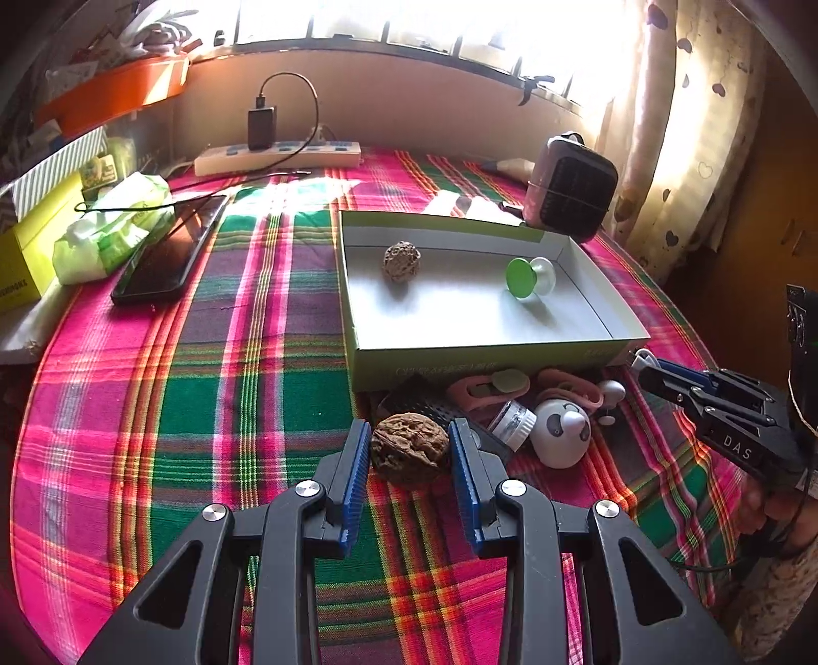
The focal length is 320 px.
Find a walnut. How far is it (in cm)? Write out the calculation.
Location: (402, 261)
Edges: (398, 283), (404, 241)
Size in the image = √((404 - 398)² + (283 - 241)²) = 42 px
Actual size ≈ 3.1 cm
Distance from the camera = focal length × actual size / size in the image = 320 × 3.1 / 42 = 23.6 cm
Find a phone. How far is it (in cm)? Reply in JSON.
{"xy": [164, 256], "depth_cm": 20.3}
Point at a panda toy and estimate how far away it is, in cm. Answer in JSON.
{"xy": [563, 433], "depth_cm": 15.5}
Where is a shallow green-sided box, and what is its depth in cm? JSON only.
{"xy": [491, 353], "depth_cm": 16.5}
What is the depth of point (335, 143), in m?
0.407
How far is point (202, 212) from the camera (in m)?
0.250
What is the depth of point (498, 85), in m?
0.451
